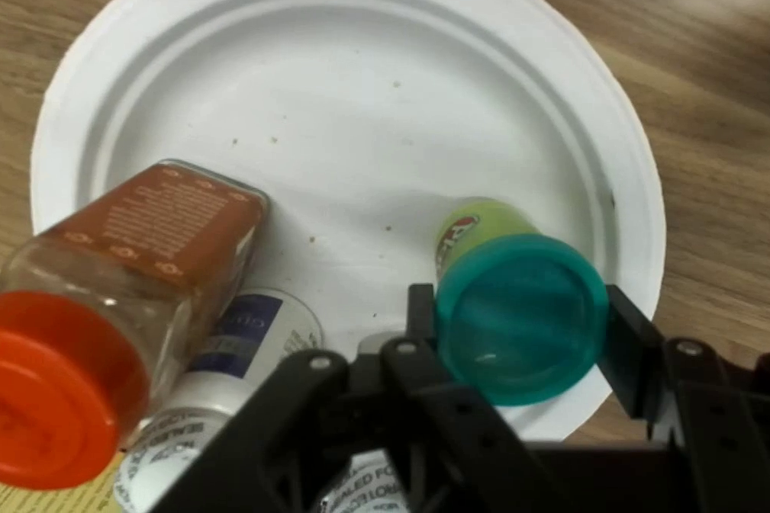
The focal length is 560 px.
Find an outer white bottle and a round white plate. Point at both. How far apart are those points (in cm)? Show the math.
Outer white bottle: pixel (266, 328), depth ~ 19.9 cm
Round white plate: pixel (385, 88), depth ~ 18.8 cm
Gap in the image plane ~ 9.3 cm
Depth gap = 19.9 - 18.8 = 1.1 cm
Straight-line distance = sqrt(gap in the image plane**2 + depth gap**2) = sqrt(9.3**2 + 1.1**2) = 9.4 cm
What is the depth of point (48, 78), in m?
0.196
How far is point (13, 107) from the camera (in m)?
0.201
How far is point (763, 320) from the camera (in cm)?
21.7
